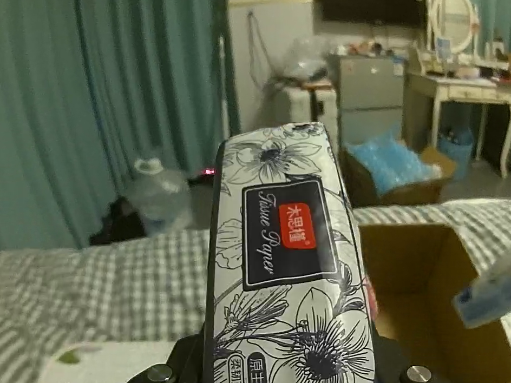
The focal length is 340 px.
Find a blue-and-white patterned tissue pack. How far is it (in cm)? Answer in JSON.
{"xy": [288, 367], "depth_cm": 7.6}
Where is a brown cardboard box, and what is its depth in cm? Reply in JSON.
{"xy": [417, 266], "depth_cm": 35.2}
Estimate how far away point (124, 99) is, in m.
1.810
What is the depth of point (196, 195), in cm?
207.6
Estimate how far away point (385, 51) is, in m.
1.695
